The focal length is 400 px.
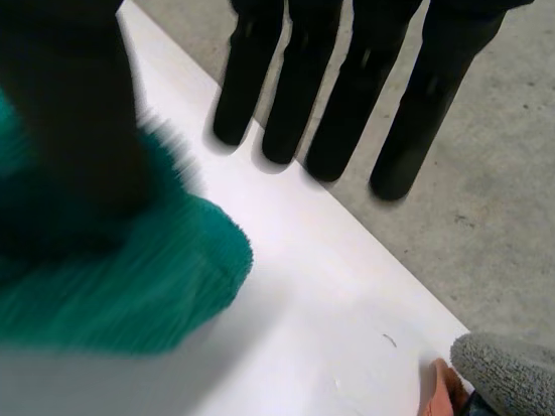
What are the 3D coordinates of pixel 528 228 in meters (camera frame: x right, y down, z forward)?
(0.341, 0.028, 0.554)

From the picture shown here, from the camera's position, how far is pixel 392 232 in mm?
620

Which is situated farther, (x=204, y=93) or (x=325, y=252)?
(x=204, y=93)

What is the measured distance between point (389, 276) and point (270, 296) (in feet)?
0.88

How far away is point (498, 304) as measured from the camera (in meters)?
0.59

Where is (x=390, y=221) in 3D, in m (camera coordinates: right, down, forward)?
(0.172, 0.020, 0.617)

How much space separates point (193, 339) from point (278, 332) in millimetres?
71

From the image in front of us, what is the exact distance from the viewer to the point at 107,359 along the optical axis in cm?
18.3

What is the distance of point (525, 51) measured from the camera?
51.4 centimetres

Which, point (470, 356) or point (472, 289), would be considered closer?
point (470, 356)

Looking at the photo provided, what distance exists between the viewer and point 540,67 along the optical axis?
0.51 metres

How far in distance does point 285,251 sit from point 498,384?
190mm

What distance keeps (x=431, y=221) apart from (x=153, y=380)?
50.2 cm

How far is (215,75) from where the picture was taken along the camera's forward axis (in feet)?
2.18

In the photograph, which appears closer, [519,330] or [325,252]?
[325,252]

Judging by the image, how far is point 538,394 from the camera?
0.23 meters

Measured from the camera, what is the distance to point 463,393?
1.084ft
